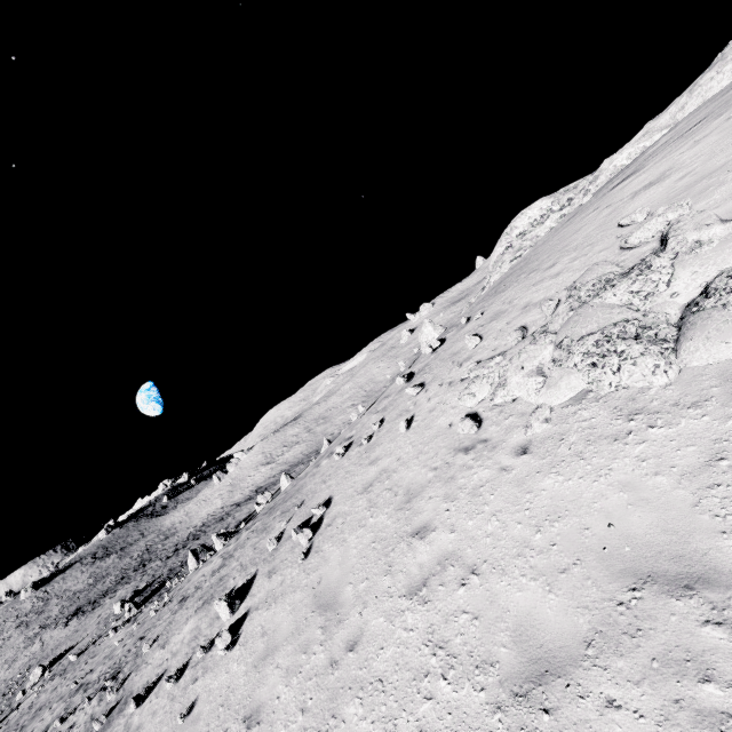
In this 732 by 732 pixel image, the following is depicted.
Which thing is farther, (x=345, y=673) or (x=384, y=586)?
(x=384, y=586)

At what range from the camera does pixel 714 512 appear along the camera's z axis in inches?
148

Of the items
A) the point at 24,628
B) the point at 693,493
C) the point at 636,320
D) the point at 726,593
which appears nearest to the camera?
the point at 726,593

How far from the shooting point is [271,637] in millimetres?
7695

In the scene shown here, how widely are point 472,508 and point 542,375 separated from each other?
2.85 m

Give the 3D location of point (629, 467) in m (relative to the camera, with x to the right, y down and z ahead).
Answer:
(3.43, 1.32, 4.76)

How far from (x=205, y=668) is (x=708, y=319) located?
40.6 feet

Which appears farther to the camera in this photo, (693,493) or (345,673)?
(345,673)

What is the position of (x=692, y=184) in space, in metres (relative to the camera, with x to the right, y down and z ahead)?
(7.83, -4.35, 8.78)

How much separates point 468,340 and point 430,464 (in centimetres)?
484

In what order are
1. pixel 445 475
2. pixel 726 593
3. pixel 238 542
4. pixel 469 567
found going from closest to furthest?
pixel 726 593 → pixel 469 567 → pixel 445 475 → pixel 238 542

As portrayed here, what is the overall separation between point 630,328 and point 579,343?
0.81 meters

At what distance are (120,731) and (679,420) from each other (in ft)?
47.2

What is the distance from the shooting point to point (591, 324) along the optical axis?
273 inches

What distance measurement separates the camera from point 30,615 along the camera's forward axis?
67.8 metres

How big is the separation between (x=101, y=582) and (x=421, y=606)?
84.2 metres

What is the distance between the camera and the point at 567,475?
534 centimetres

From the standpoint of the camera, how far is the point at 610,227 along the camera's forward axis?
34.9ft

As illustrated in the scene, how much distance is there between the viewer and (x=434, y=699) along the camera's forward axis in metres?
4.32

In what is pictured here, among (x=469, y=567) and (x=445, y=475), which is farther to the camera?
(x=445, y=475)

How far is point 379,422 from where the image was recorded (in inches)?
500

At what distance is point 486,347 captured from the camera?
35.7ft

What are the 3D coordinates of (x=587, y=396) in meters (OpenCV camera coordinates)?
(3.74, 0.51, 6.19)
